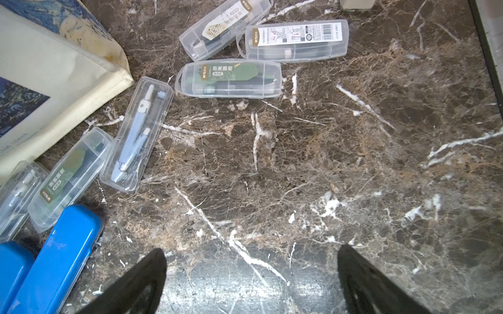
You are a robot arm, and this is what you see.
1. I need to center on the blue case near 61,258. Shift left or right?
Left.
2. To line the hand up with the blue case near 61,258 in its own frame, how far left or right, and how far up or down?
Left: 222 millimeters and down: 104 millimeters.
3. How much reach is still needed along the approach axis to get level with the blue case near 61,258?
~69 millimeters.
